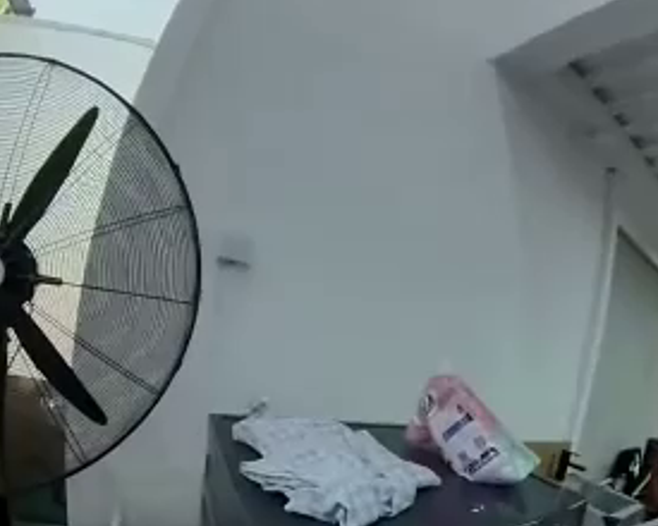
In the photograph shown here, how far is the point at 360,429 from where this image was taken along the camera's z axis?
75.5 cm

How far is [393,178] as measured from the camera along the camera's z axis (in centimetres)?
121.4

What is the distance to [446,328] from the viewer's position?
125.8 centimetres

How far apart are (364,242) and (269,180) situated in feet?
1.12

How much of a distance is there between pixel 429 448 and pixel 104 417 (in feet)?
2.14

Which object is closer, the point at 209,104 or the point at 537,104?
the point at 209,104

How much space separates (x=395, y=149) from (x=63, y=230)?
98.1 centimetres

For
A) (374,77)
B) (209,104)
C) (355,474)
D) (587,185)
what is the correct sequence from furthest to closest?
(587,185)
(374,77)
(209,104)
(355,474)

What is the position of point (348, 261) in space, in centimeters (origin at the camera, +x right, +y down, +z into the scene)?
(5.8, -0.5, 112.1)

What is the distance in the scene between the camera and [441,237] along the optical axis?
1.28 metres

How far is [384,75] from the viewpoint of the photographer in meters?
1.23

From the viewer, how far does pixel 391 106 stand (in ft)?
4.05

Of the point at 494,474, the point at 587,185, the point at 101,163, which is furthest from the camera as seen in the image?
the point at 587,185

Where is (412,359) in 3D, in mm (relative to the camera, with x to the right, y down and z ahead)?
(289, 327, 1188)

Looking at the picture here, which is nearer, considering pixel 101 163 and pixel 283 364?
pixel 101 163

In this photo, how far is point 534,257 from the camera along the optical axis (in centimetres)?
151.5

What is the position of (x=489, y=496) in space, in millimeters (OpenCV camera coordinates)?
(252, 355, 447)

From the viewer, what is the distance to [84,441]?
0.57m

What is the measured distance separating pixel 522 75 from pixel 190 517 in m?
2.13

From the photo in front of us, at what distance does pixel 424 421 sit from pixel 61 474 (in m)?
0.73

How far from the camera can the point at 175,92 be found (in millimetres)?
962

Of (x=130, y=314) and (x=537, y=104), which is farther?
(x=537, y=104)

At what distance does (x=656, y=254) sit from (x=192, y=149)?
3499mm
